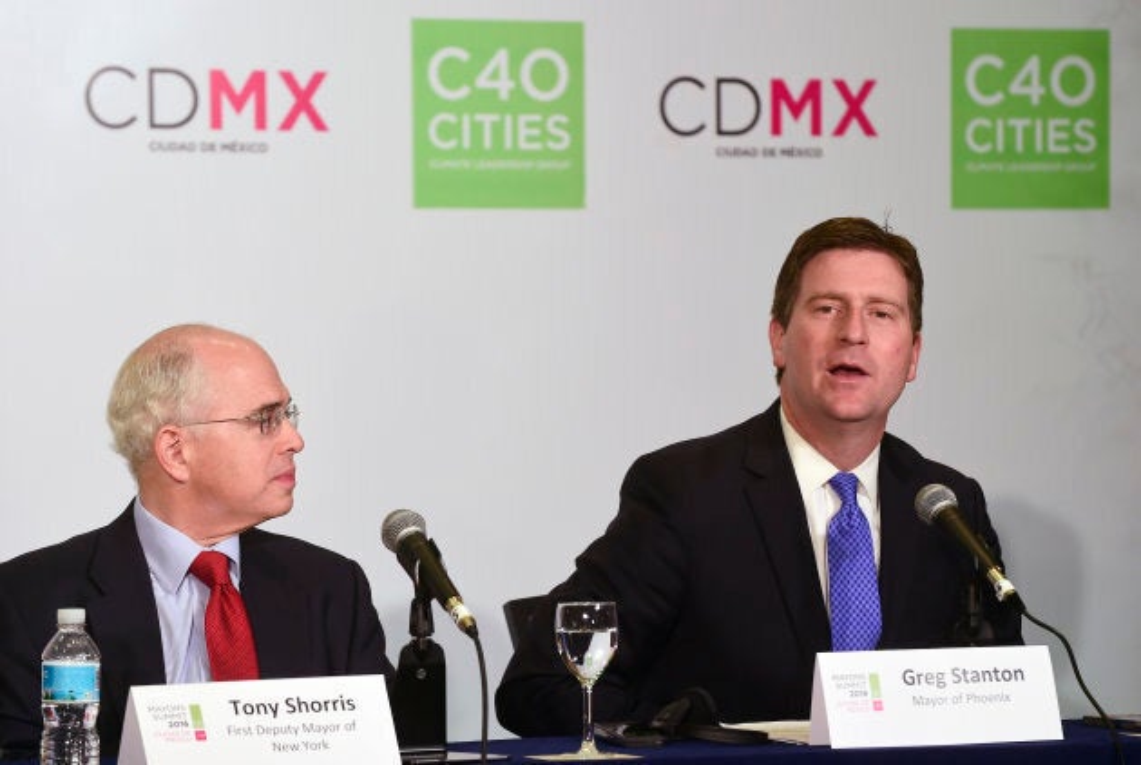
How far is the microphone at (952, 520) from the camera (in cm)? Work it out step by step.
Edge pixels: (916, 494), (1025, 609)
Real span across the line of sight ≈ 24.6 cm
Span in the image = √((1025 - 916)² + (609 - 494)²) = 158 px
Focal length ≈ 3870 px
Depth = focal length × real span / span in the image = 3870 × 24.6 / 158 = 602.5 cm
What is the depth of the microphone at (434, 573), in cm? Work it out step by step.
Edge pixels: (383, 519), (478, 634)
Real span across the line of sight ≈ 21.0 cm
Span in the image = √((478 - 383)² + (634 - 519)²) = 149 px
Depth = focal length × real span / span in the image = 3870 × 21.0 / 149 = 545.4 cm
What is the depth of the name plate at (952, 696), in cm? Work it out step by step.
Edge pixels: (810, 703), (1057, 695)
Real span across the line of sight ≈ 35.7 cm
Span in the image = √((1057 - 810)² + (703 - 695)²) = 247 px
Depth = focal length × real span / span in the image = 3870 × 35.7 / 247 = 559.3 cm
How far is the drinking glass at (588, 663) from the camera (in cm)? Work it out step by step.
Edge pixels: (586, 601), (586, 756)
Real span across the line of sight ≈ 22.5 cm
Span in the image = 756 - 601 = 155 px
Depth = focal length × real span / span in the image = 3870 × 22.5 / 155 = 561.8 cm
